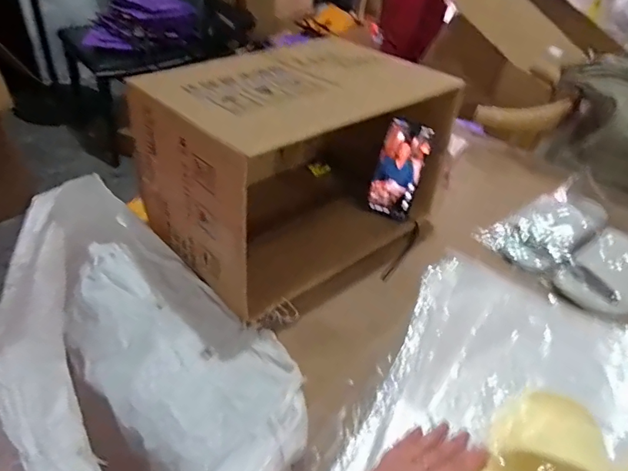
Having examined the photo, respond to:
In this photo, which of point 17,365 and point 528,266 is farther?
point 528,266

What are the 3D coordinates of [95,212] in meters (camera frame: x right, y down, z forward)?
(-0.313, -0.033, 0.670)

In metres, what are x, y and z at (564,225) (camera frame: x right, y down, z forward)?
(0.419, -0.016, 0.787)

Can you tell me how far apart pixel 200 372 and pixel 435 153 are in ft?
1.601

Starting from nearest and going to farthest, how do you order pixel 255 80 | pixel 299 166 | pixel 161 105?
pixel 161 105 → pixel 255 80 → pixel 299 166

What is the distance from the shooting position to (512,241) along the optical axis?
2.608ft

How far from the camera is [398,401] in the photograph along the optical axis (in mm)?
532

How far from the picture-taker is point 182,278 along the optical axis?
66.3 cm

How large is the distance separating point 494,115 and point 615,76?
278 mm

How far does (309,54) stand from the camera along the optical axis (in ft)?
2.483

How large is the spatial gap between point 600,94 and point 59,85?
2.270 meters

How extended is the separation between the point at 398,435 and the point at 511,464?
11.3 cm

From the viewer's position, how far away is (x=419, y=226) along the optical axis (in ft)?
2.688

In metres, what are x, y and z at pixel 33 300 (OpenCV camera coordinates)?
(-0.312, 0.072, 0.523)

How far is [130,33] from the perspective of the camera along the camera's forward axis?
1.727 meters

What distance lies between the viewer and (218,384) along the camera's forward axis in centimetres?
54.4

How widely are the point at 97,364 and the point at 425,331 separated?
41.6cm

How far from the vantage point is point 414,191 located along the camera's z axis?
777 millimetres

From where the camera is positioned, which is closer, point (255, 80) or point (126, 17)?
point (255, 80)

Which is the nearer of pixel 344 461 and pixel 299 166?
pixel 344 461

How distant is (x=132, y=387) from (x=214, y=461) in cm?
14.3

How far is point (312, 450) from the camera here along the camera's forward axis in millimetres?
499

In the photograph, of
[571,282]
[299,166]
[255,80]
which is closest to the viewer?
[255,80]
